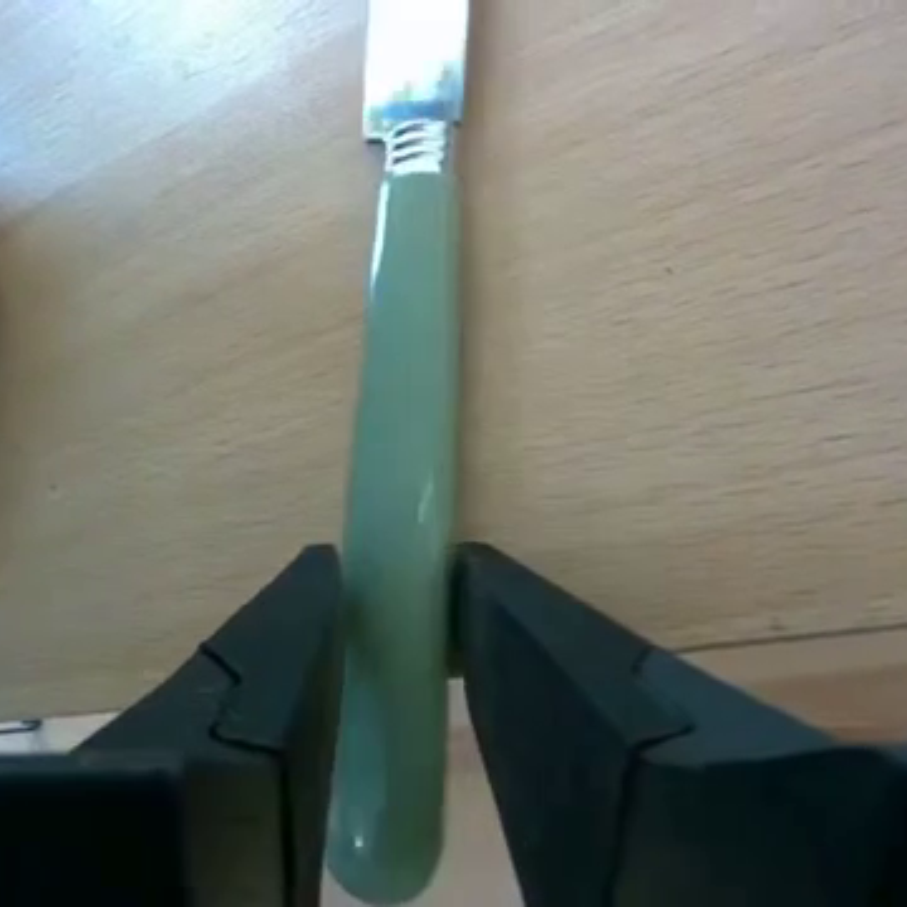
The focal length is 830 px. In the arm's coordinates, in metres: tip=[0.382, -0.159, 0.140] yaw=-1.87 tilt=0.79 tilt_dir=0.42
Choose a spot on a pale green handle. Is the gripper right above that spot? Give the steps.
Pale green handle: pixel (384, 840)
Going straight down, the gripper lands at: (416, 589)
Error right in the picture ≈ 0.002 m
Error up in the picture ≈ -0.029 m
Picture right, in the arm's axes = (cos(yaw), sin(yaw)) = (cos(-1.87), sin(-1.87)) = (-0.295, -0.956)
Picture up, in the arm's axes = (-sin(yaw), cos(yaw)) = (0.956, -0.295)
Move = error right × picture right + error up × picture up = 0.002 × (-0.295, -0.956) + (-0.029) × (0.956, -0.295) = (-0.028, 0.007) m
Target = tip + move = (0.382, -0.159) + (-0.028, 0.007) = (0.354, -0.152) m
Distance to move = √((-0.028)² + 0.007²) = 0.029 m
Lined up (within 0.02 m)? 0.029 ≥ 0.02, so no
